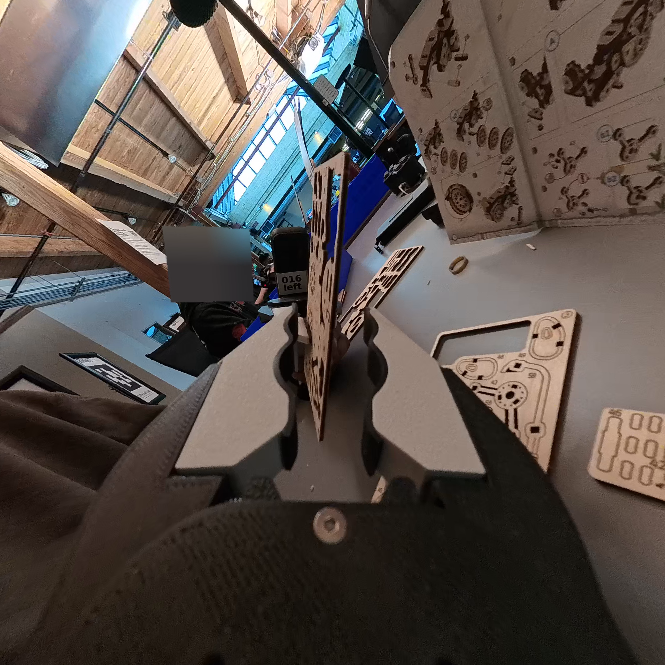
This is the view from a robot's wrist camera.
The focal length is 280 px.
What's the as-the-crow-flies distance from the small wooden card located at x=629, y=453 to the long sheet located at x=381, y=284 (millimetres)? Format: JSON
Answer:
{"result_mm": 331}
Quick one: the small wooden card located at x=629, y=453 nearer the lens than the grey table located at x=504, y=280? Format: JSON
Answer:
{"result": true}
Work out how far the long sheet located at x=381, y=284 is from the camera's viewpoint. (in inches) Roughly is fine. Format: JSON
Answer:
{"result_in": 16}
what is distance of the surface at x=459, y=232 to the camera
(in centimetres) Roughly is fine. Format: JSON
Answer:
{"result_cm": 26}
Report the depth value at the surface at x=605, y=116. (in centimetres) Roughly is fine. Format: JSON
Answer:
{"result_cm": 14}
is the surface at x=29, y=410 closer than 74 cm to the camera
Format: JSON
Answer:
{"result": true}
